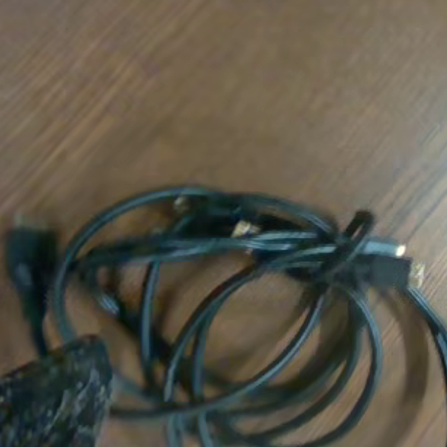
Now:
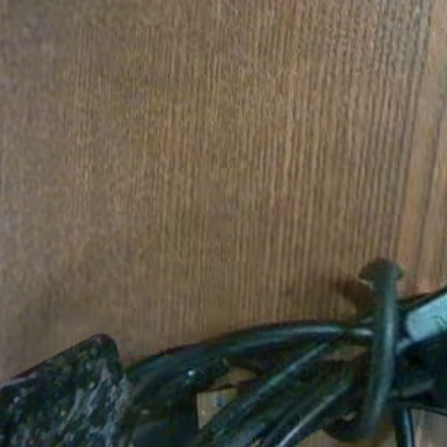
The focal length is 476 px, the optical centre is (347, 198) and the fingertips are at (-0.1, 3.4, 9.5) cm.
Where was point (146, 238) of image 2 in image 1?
[243, 134]
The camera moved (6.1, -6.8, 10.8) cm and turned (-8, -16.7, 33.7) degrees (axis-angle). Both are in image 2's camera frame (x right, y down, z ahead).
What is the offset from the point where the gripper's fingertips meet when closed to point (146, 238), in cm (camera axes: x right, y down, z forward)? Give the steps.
Same point in image 1: (243, 134)
Lens distortion: small
With the camera's turn undone = (243, 134) rotated by (8, 16.7, -33.7) degrees = (338, 100)
Parallax in x = 338 - 146 = 192 px
Pixels from centre = 338 - 347 = -9 px
Depth = (focal length × move right - pixels from centre × move ahead) / parallax = (476 × 6.1 - (-9) × 10.8) / 192 = (2903.6 - (-97.2)) / 192 = 3000.8 / 192 = 15.6 cm
Right of the camera = (x - centre x) × depth / focal length = (146 - 347) × 15.6 / 476 = -6.6 cm
Down from the camera = (y - centre y) × depth / focal length = (238 - 198) × 15.6 / 476 = 1.3 cm
From the fingertips = (right, down, depth) - fingertips = (-6.6, 1.3, 15.6) - (-0.1, 3.4, 9.5) = (-6.5, -2.1, 6.1) cm
Between the fingers? no
